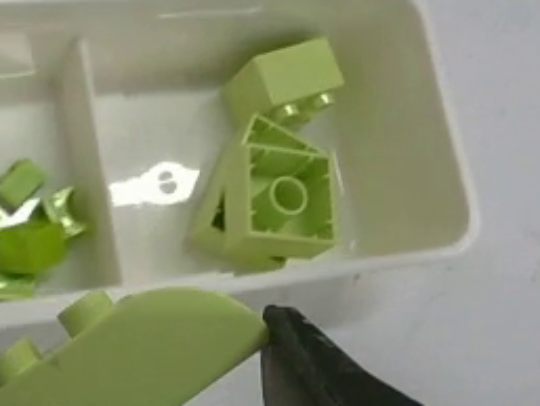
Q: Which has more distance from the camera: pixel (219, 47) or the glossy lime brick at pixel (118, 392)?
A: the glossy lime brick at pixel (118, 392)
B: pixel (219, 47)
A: B
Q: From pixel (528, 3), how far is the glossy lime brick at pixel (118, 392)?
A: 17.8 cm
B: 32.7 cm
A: B
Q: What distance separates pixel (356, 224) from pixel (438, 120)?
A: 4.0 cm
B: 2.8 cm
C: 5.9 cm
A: C
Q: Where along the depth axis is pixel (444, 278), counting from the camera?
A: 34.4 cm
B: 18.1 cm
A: A
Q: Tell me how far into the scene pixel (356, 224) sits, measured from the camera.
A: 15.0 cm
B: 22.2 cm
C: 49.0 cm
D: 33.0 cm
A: D
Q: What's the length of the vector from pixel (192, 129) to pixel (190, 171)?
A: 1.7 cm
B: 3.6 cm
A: A
